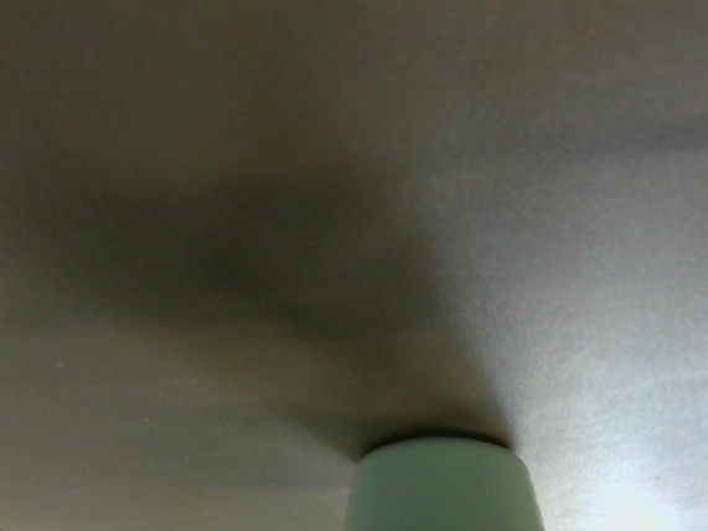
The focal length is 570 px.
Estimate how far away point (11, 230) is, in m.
0.101
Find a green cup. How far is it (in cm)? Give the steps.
Pixel: (444, 521)
Endpoints: (346, 516), (538, 516)
Size in pixels = 538 - 346 = 192 px
Physical size: about 5.6 cm
Depth = focal length * physical size / size in pixels = 570 * 5.6 / 192 = 16.6 cm
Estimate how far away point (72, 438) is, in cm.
18.3
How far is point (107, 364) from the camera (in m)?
0.141
